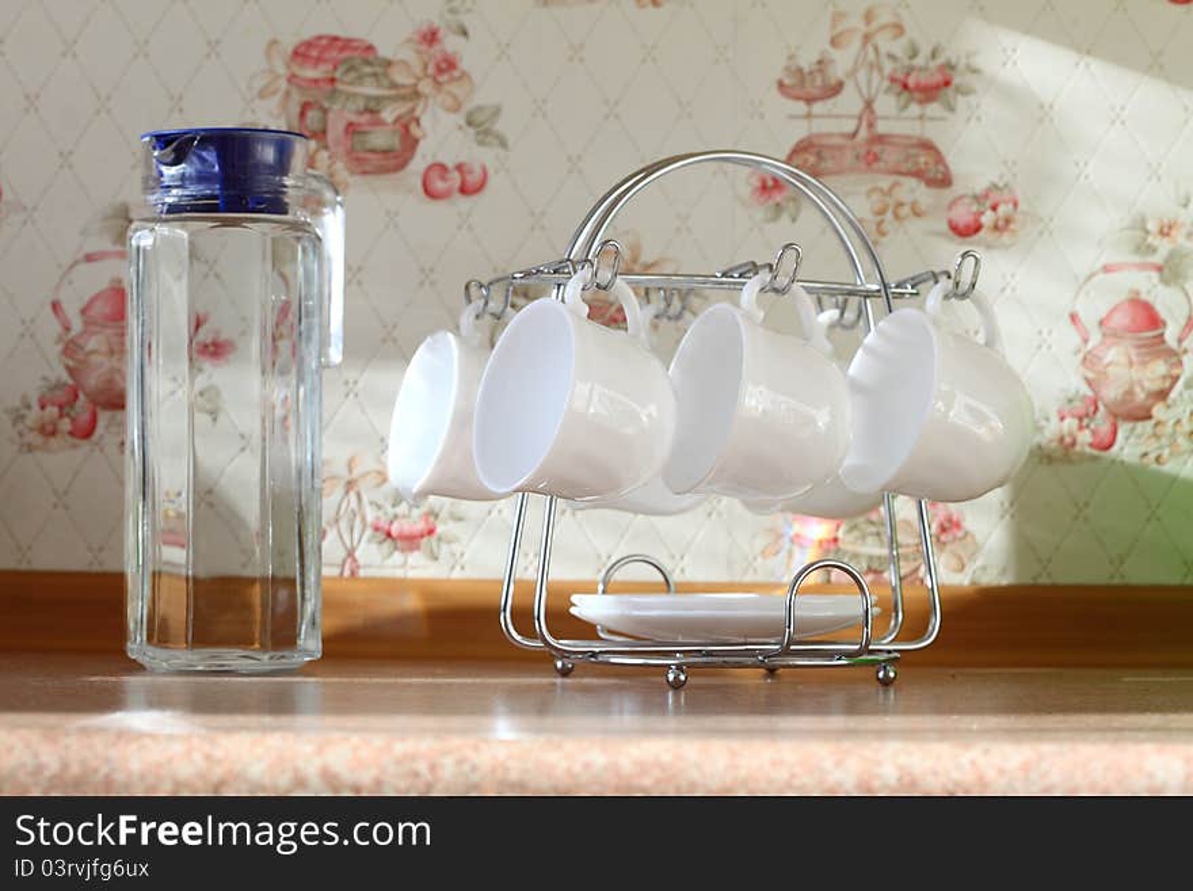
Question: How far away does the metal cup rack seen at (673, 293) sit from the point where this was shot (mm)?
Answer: Roughly 1188 mm.

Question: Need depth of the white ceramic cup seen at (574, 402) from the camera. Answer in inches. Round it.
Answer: Roughly 40 in.

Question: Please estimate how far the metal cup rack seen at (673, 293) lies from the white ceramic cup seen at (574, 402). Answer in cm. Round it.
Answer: Roughly 19 cm.

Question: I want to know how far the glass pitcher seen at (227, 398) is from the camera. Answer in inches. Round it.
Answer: Roughly 45 in.

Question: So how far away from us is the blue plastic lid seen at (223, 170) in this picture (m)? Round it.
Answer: Roughly 1.15 m.

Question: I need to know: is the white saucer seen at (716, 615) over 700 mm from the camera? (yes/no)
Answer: Yes.

